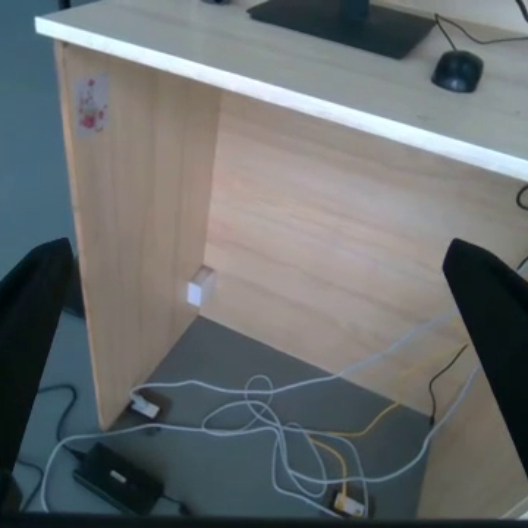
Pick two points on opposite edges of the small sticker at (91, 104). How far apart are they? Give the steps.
Actual size ≈ 7.4 cm
Edges: (91, 78), (91, 134)
Apparent size = 134 - 78 = 56 px
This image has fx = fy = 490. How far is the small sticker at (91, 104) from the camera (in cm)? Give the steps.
Depth = focal length × actual size / apparent size = 490 × 7.4 / 56 = 64.8 cm
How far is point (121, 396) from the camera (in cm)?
118.7
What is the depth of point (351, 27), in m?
0.632
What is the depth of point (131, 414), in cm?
123.5
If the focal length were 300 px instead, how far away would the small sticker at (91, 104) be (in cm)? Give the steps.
Depth = focal length × actual size / apparent size = 300 × 7.4 / 56 = 39.6 cm
